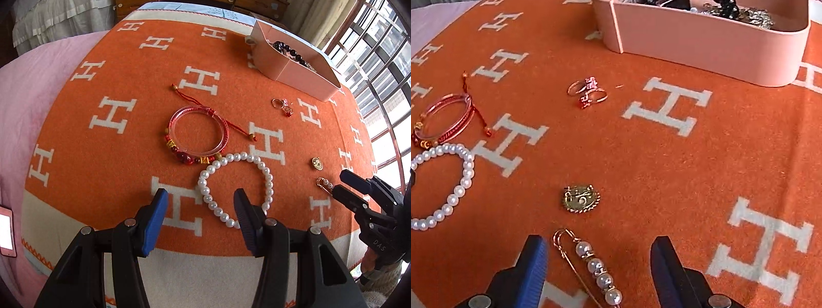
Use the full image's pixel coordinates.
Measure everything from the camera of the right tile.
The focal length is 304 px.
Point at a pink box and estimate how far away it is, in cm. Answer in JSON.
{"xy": [708, 30], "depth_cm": 17.6}
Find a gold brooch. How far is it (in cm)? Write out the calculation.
Position in the image: (580, 199)
Edges: (562, 199), (599, 198)
Size in the image = √((599 − 562)² + (199 − 198)²) = 37 px
Physical size ≈ 2.0 cm
Depth = focal length × physical size ÷ size in the image = 304 × 2.0 ÷ 37 = 16.4 cm
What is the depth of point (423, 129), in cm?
23.5
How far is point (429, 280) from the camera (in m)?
0.15
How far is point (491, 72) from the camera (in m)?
0.26
